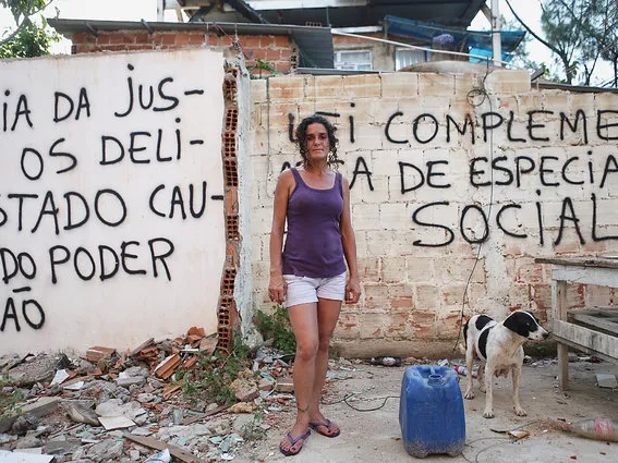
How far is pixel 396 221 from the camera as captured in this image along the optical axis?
5.24 meters

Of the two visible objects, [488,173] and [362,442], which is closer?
[362,442]

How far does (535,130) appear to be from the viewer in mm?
5208

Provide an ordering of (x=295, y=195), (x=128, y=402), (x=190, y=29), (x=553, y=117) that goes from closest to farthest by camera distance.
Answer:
(x=295, y=195) → (x=128, y=402) → (x=553, y=117) → (x=190, y=29)

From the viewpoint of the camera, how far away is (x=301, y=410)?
123 inches

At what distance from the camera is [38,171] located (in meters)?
5.10

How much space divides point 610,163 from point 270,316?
373 cm

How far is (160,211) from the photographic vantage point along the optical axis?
498 centimetres

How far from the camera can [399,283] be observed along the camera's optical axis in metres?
5.21

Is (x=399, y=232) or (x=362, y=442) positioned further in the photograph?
(x=399, y=232)

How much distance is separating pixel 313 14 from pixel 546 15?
24.5ft

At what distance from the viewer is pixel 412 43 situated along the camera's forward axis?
44.0 ft

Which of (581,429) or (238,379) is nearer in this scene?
(581,429)

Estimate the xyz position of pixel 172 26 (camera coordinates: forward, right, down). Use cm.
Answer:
(832, -219, -329)

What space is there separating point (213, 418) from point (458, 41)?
12.2 m

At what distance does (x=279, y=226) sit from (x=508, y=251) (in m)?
2.99

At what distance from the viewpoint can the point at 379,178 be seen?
526 centimetres

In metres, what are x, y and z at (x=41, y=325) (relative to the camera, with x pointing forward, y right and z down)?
(5.04, -2.59, 0.91)

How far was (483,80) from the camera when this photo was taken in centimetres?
525

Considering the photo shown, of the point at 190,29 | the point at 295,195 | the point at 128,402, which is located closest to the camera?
the point at 295,195

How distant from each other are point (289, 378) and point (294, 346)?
0.62 meters

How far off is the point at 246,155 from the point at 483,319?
2.75 meters

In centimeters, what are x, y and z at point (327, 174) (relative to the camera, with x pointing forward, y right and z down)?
(329, 12, -36)
